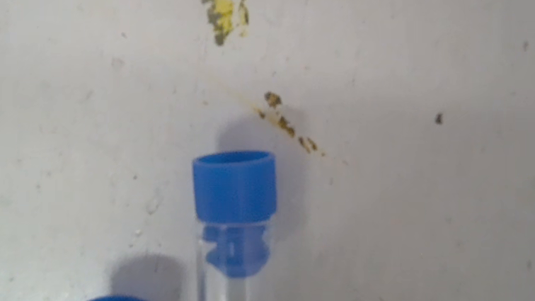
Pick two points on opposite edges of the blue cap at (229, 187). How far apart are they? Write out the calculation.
Actual size ~ 1.4 cm
Edge pixels: (194, 190), (275, 185)
Apparent size = sqrt((275 - 194)**2 + (190 - 185)**2) = 81 px
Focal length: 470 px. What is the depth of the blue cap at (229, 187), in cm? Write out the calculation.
Distance from the camera = focal length * actual size / apparent size = 470 * 1.4 / 81 = 8.1 cm
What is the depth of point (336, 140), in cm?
9.3
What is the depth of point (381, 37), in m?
0.091
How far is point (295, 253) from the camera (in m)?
0.095
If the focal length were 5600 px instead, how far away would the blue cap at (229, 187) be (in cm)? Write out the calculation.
Distance from the camera = focal length * actual size / apparent size = 5600 * 1.4 / 81 = 96.8 cm
